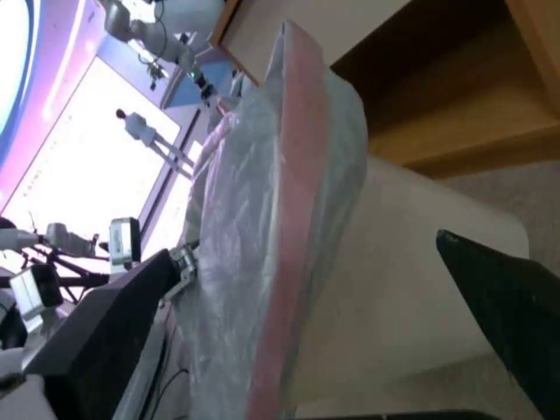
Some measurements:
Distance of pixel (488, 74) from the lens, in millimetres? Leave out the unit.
463

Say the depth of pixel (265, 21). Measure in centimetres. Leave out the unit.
44.5

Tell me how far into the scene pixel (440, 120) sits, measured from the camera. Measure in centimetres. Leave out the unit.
51.1

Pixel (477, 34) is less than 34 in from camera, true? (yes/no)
yes

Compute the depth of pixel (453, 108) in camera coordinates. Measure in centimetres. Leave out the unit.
49.7

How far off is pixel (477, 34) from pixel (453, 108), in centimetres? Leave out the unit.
12.1

